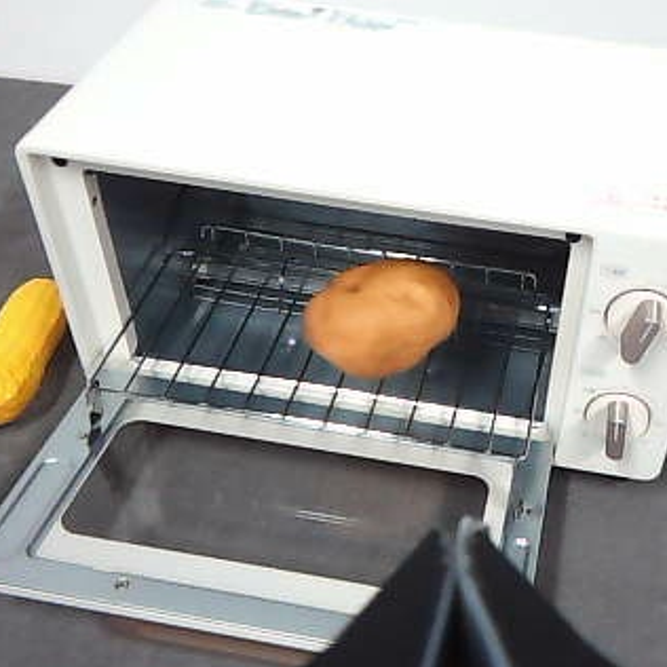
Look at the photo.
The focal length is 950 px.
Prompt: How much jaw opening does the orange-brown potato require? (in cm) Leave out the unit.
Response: 6.3

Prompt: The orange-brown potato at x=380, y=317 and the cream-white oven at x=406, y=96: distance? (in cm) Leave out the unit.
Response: 12.8

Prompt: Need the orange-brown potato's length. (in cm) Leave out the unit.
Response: 8.8

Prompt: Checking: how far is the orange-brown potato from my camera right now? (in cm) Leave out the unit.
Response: 51.4

